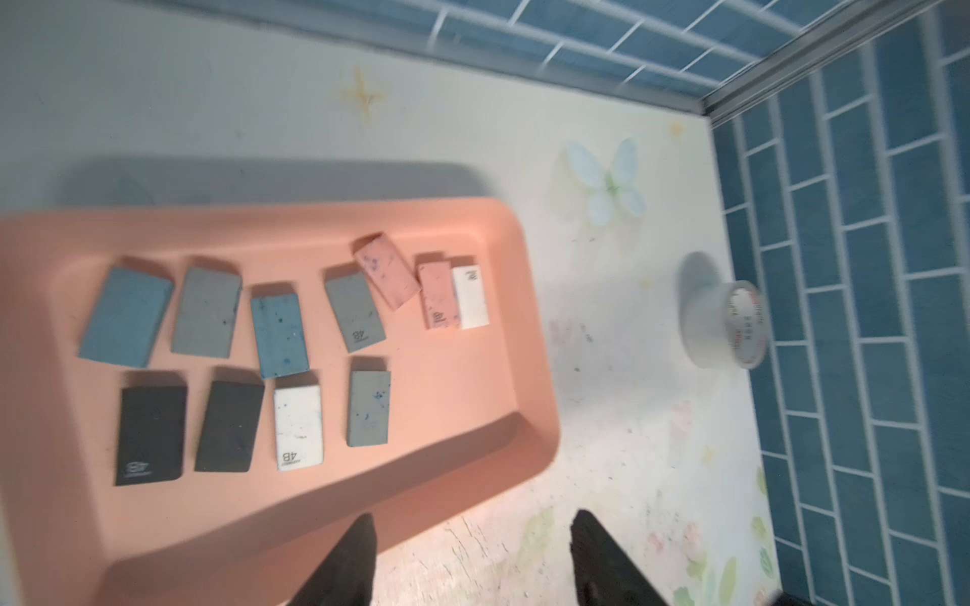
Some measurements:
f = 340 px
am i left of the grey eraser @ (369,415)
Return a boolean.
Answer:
False
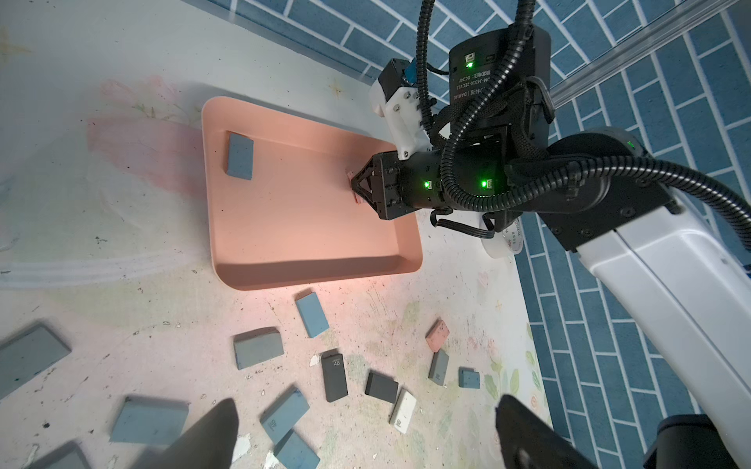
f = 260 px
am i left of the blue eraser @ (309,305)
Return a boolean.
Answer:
False
